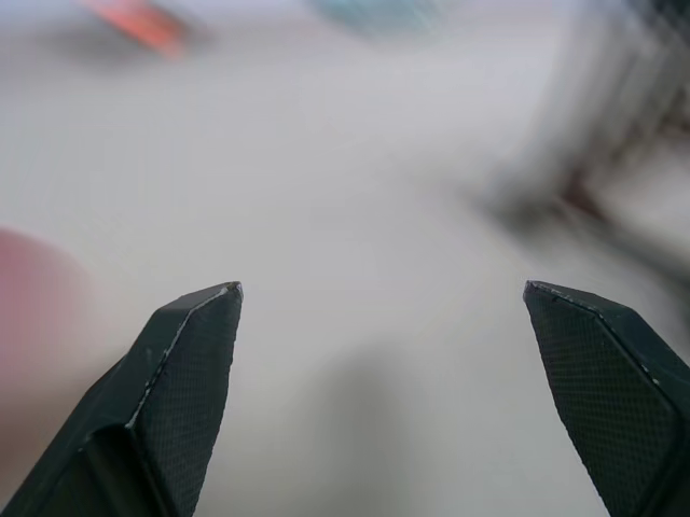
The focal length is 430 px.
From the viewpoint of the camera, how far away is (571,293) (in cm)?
8.5

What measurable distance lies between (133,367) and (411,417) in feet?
0.280

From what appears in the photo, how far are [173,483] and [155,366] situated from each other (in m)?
0.018

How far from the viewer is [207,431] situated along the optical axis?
0.255 ft

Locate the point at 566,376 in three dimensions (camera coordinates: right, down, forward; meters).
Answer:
(0.043, 0.023, 0.082)

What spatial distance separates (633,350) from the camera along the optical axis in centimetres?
6.6

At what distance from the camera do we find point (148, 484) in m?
0.059

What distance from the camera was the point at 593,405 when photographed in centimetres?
7.4

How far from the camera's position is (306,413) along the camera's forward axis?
119 mm

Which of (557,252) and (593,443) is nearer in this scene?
(593,443)

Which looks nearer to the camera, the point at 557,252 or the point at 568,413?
the point at 568,413

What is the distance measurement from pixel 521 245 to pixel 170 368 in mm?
172

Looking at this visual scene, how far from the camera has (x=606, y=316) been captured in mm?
73

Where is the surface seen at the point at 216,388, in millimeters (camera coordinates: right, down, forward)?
(-25, 25, 83)

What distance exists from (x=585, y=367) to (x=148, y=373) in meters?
0.073

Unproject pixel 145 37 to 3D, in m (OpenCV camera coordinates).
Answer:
(-0.179, -0.200, 0.374)

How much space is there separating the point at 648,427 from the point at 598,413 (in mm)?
12

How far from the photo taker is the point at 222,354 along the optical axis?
8.8 cm

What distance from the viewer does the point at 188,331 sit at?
0.071 meters

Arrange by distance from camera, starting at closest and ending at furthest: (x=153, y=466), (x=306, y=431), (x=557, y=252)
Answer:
1. (x=153, y=466)
2. (x=306, y=431)
3. (x=557, y=252)

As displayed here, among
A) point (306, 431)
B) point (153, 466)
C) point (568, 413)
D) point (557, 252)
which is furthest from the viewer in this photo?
point (557, 252)

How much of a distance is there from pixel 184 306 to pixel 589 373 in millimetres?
73

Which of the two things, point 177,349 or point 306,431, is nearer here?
point 177,349
